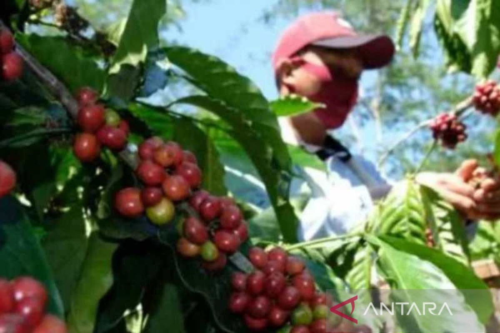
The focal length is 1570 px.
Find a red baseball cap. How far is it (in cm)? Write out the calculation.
Location: (333, 39)
Edges: (283, 34), (394, 47)
Size in the image = sqrt((394 - 283)^2 + (47 - 34)^2) = 112 px
True size: about 24.8 cm
Distance from the camera = focal length * true size / size in the image = 1570 * 24.8 / 112 = 347.6 cm
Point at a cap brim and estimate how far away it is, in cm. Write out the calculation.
Location: (366, 47)
Edges: (311, 43), (393, 53)
Size in the image = sqrt((393 - 311)^2 + (53 - 43)^2) = 83 px
True size: about 18.2 cm
Distance from the camera = focal length * true size / size in the image = 1570 * 18.2 / 83 = 344.3 cm
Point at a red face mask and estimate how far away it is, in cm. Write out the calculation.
Location: (333, 95)
Edges: (321, 65), (343, 124)
Size in the image = sqrt((343 - 321)^2 + (124 - 65)^2) = 63 px
True size: about 13.5 cm
Distance from the camera = focal length * true size / size in the image = 1570 * 13.5 / 63 = 336.4 cm
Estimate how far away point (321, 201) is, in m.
2.88
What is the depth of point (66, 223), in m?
2.14
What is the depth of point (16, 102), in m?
1.96
